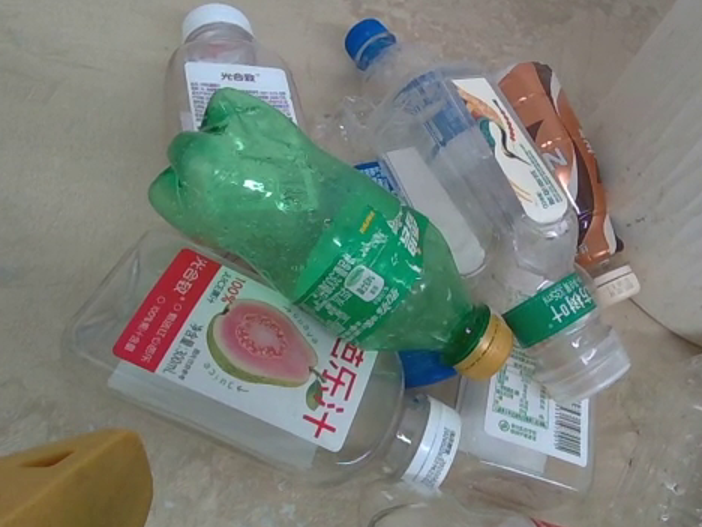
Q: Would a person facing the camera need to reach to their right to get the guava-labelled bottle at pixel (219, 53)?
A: yes
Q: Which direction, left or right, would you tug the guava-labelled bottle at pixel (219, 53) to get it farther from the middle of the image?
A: left
